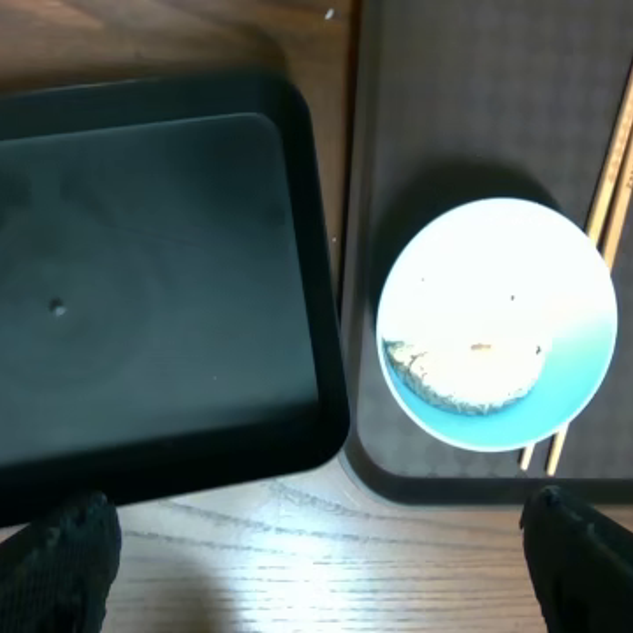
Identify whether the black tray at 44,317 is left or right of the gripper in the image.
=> Pretty sure it's left.
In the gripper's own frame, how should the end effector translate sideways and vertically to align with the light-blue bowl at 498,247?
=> To line the gripper up with the light-blue bowl at 498,247 in its own frame, it should move 94 mm to the right and 24 mm down.
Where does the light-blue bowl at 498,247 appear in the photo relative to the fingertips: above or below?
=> In the photo, the light-blue bowl at 498,247 is above the fingertips.
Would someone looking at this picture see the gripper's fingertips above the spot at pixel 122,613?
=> Yes.
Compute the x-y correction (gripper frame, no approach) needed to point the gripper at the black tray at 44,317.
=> Aligning the claw with the black tray at 44,317 in the end effector's frame takes 138 mm to the left and 54 mm down.
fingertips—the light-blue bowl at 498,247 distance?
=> The fingertips are 231 mm from the light-blue bowl at 498,247.
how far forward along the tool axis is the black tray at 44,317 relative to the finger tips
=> It's 188 mm.
